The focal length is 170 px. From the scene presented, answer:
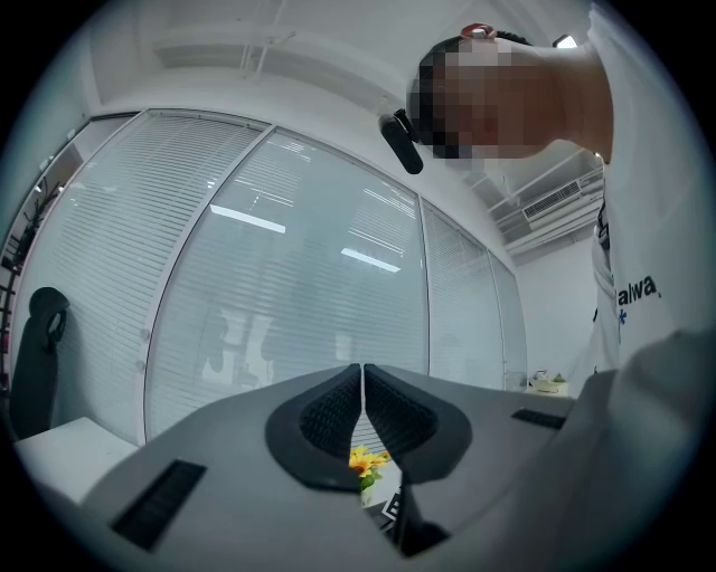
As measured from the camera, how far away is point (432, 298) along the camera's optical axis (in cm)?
85.8

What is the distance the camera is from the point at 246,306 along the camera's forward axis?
460 mm

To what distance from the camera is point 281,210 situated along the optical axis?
59.9 centimetres

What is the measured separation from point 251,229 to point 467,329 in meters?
1.240

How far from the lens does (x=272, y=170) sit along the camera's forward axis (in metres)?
0.625

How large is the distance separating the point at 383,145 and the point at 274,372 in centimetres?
159.6

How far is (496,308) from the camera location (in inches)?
49.97

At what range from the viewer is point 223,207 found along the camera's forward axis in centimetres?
48.4

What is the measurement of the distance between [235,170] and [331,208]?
0.456 m

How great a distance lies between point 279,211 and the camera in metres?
0.594

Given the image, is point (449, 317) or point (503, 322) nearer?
point (449, 317)

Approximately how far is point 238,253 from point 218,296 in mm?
156

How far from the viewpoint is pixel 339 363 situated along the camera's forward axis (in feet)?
1.806

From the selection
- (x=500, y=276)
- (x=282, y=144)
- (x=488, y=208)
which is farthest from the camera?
(x=488, y=208)

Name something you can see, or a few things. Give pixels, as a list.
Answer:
- slatted glass wall (280, 257)

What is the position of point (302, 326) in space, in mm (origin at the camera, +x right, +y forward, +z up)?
(-191, 529, -144)

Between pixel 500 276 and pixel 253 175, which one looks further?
pixel 500 276

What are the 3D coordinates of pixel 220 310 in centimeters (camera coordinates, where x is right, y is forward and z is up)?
(-41.7, 41.8, -8.0)
